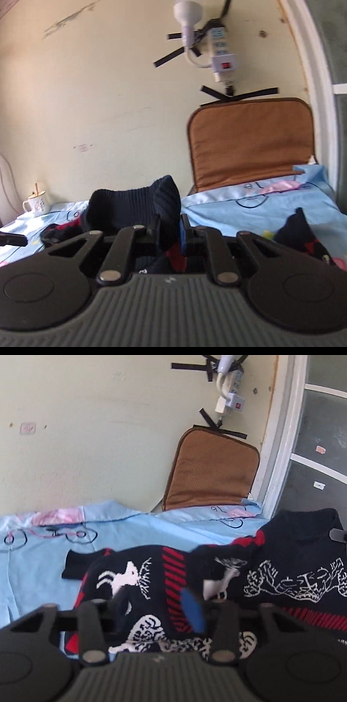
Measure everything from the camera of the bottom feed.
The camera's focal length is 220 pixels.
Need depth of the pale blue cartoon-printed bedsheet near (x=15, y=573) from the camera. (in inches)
approximately 10.5 in
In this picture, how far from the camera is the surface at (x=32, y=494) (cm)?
approximately 40.8 cm
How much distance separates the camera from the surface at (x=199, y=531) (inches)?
approximately 19.7 in
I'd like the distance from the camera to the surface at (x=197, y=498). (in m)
approximately 0.651 m
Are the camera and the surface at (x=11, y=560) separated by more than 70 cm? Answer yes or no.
no
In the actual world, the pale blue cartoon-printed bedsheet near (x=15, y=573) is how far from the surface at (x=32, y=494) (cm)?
approximately 21.6 cm
